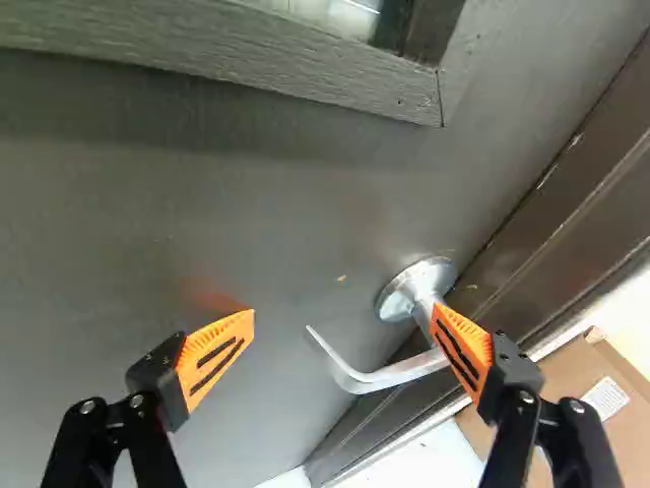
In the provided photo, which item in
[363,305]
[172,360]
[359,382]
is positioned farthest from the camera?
[363,305]

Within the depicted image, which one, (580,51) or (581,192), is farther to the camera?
(581,192)

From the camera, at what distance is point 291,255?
153mm

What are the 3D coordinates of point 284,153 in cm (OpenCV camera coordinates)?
(-2.3, -4.7, 11.2)

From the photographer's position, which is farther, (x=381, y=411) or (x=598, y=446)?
(x=381, y=411)

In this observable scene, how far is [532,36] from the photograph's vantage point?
4.60 inches

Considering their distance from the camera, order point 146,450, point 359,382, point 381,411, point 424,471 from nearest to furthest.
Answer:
point 146,450 → point 359,382 → point 381,411 → point 424,471

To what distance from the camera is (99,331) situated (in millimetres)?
136

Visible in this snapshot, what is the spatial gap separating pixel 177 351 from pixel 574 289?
0.915 ft

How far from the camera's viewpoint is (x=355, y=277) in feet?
0.644

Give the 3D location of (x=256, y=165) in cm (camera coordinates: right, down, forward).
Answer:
(-3.5, -4.0, 10.9)

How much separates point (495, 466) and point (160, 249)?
0.163 m

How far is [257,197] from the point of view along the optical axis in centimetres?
11.9

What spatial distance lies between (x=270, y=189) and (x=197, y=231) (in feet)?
0.138

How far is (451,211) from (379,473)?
44.27 inches

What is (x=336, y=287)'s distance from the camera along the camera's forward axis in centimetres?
19.5

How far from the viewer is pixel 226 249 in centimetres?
13.3

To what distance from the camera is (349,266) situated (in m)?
0.185

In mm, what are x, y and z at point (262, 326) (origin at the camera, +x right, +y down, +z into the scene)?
(-57, 57, 192)

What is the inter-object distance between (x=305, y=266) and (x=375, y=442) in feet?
1.531

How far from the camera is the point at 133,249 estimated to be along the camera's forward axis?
0.114 metres

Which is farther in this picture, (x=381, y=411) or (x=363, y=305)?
(x=381, y=411)

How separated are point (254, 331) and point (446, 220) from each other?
17.4 cm
